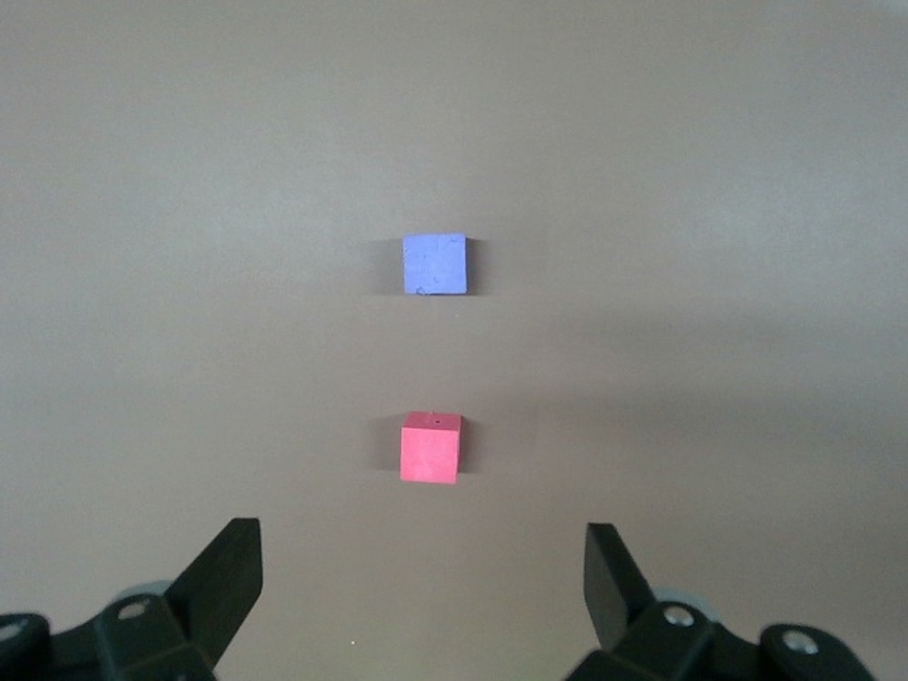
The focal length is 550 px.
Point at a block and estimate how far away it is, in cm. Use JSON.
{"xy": [430, 436], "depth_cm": 57.9}
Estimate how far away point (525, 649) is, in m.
0.676
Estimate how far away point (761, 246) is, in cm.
58.9
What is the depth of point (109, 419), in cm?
65.3
